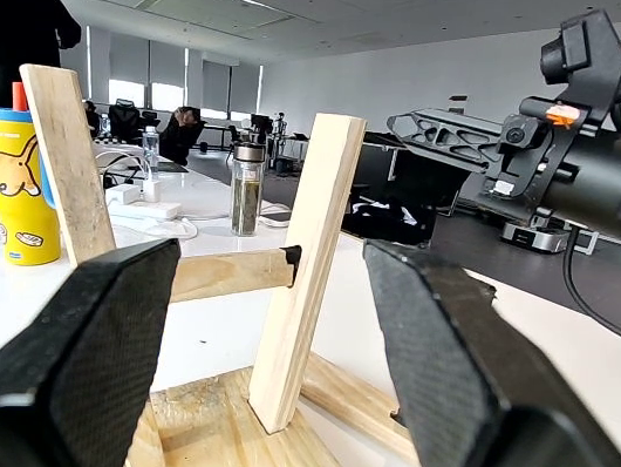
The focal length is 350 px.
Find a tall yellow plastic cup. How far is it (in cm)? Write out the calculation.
Position in the image: (29, 225)
Edges: (2, 109), (37, 264)
Size in pixels = √((37 − 2)² + (264 − 109)²) = 159 px
Physical size ≈ 20.5 cm
Depth = focal length × physical size ÷ size in pixels = 350 × 20.5 ÷ 159 = 45.1 cm
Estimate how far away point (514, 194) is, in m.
0.200
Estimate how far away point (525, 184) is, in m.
0.195
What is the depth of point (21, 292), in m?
0.422
